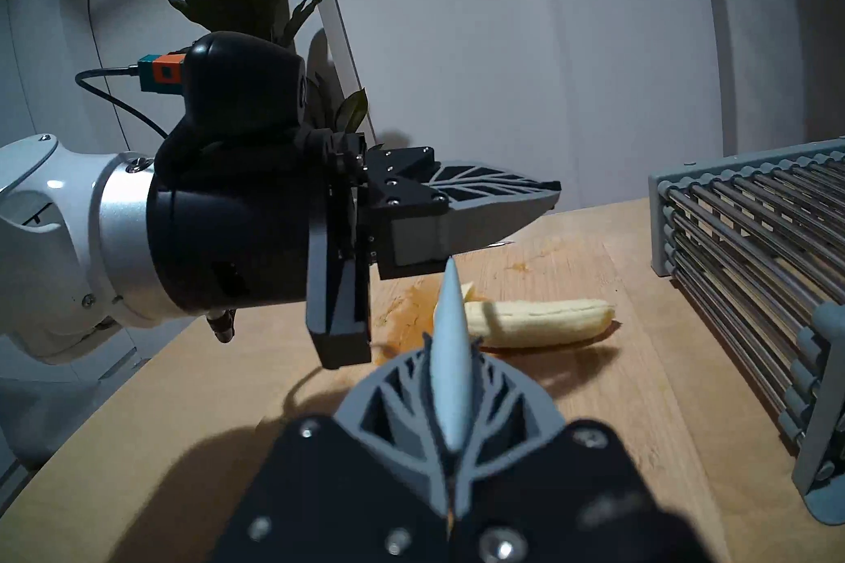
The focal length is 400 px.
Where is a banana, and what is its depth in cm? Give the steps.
Location: (507, 324)
Opposite edges: (539, 302), (540, 346)
Size in the image = √((540 − 539)² + (346 − 302)²) = 44 px
True size ≈ 2.8 cm
Depth = focal length × true size ÷ size in the image = 400 × 2.8 ÷ 44 = 25.5 cm
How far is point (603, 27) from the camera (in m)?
1.224
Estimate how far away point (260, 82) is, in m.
0.125
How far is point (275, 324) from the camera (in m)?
0.422
